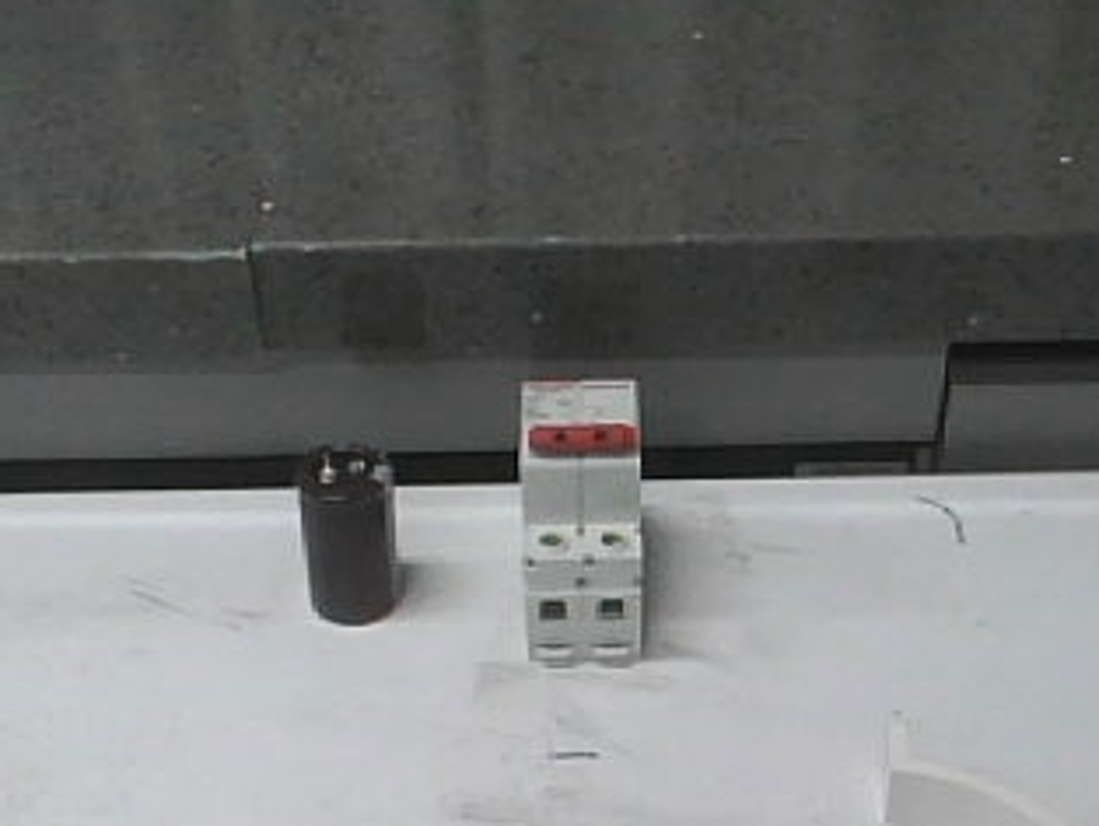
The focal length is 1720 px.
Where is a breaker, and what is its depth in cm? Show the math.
Location: (575, 460)
Endpoints: (577, 381), (585, 658)
Span in pixels = sqrt((585 - 577)^2 + (658 - 381)^2) = 277 px
Actual span: about 8.4 cm
Depth = focal length * actual span / span in pixels = 1720 * 8.4 / 277 = 52.2 cm
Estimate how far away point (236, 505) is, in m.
0.599
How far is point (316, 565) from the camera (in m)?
0.538
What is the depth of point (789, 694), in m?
0.512
